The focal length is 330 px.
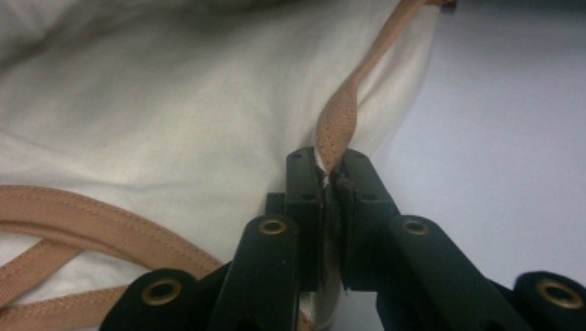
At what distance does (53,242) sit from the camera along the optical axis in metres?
0.09

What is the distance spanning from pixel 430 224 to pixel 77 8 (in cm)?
18.0

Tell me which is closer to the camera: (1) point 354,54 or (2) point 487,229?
(2) point 487,229

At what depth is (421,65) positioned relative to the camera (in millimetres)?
128

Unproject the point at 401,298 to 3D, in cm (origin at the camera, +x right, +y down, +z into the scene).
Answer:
(2.1, 2.6, 6.3)

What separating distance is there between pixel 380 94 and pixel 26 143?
12.3cm

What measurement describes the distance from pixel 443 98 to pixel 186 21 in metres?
0.12

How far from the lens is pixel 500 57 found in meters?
0.14

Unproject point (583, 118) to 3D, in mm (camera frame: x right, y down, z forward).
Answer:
(107, -17, 119)

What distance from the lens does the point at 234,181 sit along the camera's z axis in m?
0.10

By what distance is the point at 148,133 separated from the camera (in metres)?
0.11

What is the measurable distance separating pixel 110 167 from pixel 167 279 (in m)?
0.06

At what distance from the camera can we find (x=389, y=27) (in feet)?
0.42

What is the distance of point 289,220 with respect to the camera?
74 millimetres

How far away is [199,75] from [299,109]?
0.04m

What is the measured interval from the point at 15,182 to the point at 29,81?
0.179ft

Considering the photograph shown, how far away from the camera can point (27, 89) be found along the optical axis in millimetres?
130

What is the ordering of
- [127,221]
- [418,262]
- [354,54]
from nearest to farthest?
[418,262]
[127,221]
[354,54]

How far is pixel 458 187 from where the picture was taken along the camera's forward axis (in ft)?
0.36

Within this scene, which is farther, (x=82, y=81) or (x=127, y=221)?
(x=82, y=81)

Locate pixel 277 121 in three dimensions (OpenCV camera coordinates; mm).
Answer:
(-5, -15, 111)

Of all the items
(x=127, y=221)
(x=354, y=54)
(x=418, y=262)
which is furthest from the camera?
(x=354, y=54)

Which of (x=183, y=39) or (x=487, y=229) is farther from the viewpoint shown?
(x=183, y=39)
